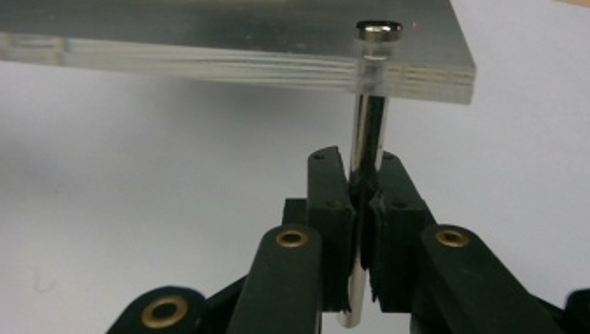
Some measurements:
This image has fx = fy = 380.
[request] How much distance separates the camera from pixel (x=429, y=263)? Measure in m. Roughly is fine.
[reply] 0.06 metres
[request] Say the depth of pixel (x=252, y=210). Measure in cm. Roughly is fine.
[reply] 19 centimetres
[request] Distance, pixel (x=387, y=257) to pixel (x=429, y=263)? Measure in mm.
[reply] 11 millimetres
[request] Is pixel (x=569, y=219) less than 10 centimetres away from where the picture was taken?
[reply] no
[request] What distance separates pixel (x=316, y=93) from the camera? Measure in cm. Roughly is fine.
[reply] 24 centimetres
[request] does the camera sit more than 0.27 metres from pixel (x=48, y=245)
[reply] no
